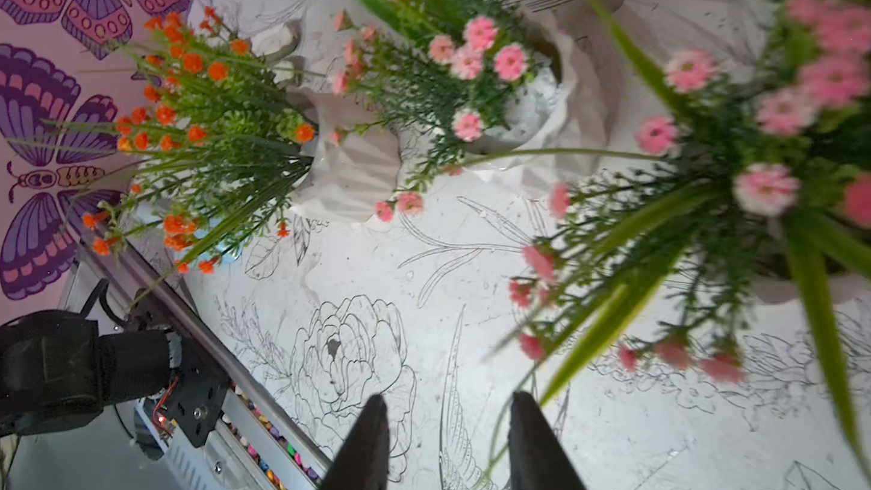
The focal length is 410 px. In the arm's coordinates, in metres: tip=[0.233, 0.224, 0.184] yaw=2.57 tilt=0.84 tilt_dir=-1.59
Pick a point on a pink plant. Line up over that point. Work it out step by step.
Pink plant: pixel (787, 114)
Going straight down, the gripper lands at: (598, 341)
Offset right in the image ≈ 0.074 m
Offset up in the image ≈ 0.063 m
Image right, in the arm's axes = (cos(yaw), sin(yaw)) = (cos(2.57), sin(2.57)) = (-0.841, 0.541)
Image up, in the arm's axes = (-sin(yaw), cos(yaw)) = (-0.541, -0.841)
Move = offset right × image right + offset up × image up = 0.074 × (-0.841, 0.541) + 0.063 × (-0.541, -0.841) = (-0.096, -0.013) m
Goal = tip + move = (0.233, 0.224) + (-0.096, -0.013) = (0.137, 0.211) m
Distance to move = √((-0.096)² + (-0.013)²) = 0.097 m
Already lined up (within 0.02 m)? 0.097 ≥ 0.02, so no
